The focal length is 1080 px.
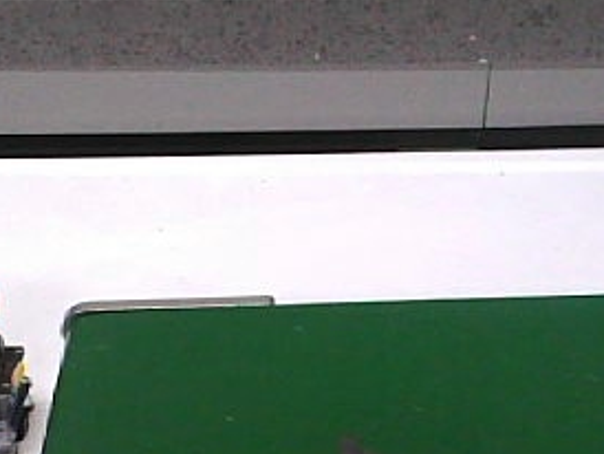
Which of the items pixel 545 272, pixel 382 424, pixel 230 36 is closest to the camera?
pixel 382 424

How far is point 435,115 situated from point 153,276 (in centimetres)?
17.7

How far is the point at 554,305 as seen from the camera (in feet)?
1.30

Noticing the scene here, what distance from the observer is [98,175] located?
580mm

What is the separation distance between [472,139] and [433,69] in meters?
0.05

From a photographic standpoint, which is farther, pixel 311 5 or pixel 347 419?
pixel 311 5

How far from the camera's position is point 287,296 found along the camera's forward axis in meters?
0.50

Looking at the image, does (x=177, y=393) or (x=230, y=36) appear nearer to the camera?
(x=177, y=393)

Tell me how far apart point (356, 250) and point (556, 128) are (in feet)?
0.46

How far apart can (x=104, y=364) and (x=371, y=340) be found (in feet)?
0.31

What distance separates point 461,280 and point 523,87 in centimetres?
12.0

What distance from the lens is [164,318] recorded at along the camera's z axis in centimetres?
39.9

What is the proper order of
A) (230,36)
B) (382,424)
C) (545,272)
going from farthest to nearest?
(230,36), (545,272), (382,424)

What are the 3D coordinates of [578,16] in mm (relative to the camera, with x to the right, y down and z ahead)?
(134, -102, 530)

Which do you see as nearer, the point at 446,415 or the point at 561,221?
the point at 446,415

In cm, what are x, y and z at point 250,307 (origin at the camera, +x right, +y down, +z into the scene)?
(-1.9, 3.0, 40.3)

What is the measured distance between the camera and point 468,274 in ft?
1.68

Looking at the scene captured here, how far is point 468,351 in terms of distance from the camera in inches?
15.02

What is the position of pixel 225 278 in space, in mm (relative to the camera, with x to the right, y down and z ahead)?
(-36, 25, 514)

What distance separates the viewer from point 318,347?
38.7cm

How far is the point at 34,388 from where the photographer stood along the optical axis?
46.7cm

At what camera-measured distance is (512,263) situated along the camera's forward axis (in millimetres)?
517

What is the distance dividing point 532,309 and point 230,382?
0.375 feet
